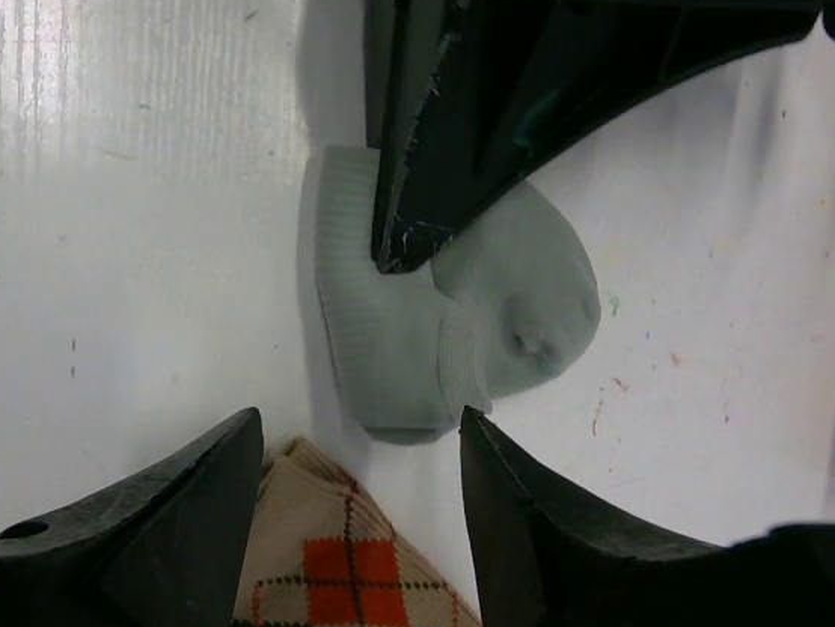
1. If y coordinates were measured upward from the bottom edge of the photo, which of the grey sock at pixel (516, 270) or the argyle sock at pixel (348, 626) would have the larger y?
The grey sock
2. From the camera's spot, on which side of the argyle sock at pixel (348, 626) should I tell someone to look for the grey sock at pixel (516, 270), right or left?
Right
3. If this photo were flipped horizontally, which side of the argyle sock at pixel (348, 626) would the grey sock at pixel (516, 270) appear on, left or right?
Left
